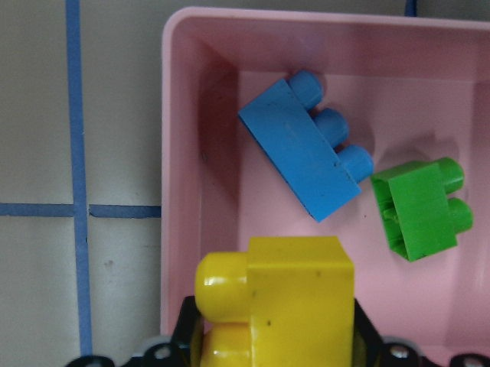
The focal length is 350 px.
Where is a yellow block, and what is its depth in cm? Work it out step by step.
Pixel: (295, 298)
Endpoints: (194, 301), (354, 301)
Apparent span = 354 − 194 = 160 px
Physical span ≈ 5.8 cm
Depth = focal length × physical span / apparent span = 350 × 5.8 / 160 = 12.7 cm
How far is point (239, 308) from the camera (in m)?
0.131
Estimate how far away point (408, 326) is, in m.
0.304
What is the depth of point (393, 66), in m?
0.242
